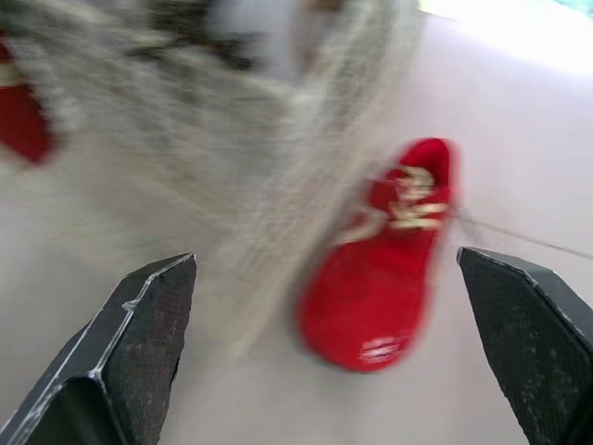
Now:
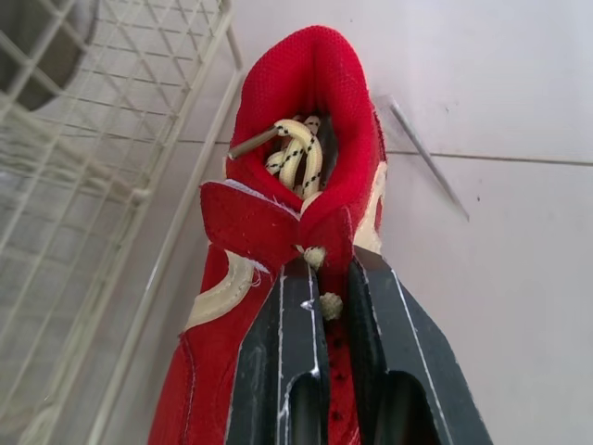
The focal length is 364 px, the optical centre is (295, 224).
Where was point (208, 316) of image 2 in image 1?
[353, 239]
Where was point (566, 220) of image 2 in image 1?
[522, 257]
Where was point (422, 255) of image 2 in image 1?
[448, 256]
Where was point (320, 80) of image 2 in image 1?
[417, 157]
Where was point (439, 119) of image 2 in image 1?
[461, 199]
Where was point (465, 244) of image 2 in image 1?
hidden
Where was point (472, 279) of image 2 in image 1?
hidden
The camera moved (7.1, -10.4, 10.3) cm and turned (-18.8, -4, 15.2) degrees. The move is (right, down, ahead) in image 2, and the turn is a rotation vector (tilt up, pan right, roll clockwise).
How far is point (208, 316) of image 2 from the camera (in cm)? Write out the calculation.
In image 1: (353, 239)
Lens distortion: small
Corrected for the turn = (353, 239) rotated by (18.8, 4, -15.2) degrees = (368, 97)
Disparity in y = 97 - 316 = -219 px
Pixels from centre = 97 - 224 = -127 px
Depth = (focal length · move down - pixels from centre · move ahead) / disparity = (364 · (-10.4) - (-127) · 10.3) / (-219) = (-3785.6 - (-1308.1)) / (-219) = -2477.5 / (-219) = 11.3 cm
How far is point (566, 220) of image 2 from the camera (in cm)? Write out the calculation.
In image 1: (522, 257)
Lens distortion: small
Corrected for the turn = (522, 257) rotated by (18.8, 4, -15.2) degrees = (557, 64)
Disparity in y = 64 - 220 = -156 px
Pixels from centre = 64 - 224 = -160 px
Depth = (focal length · move down - pixels from centre · move ahead) / disparity = (364 · (-10.4) - (-160) · 10.3) / (-156) = (-3785.6 - (-1648)) / (-156) = -2137.6 / (-156) = 13.7 cm
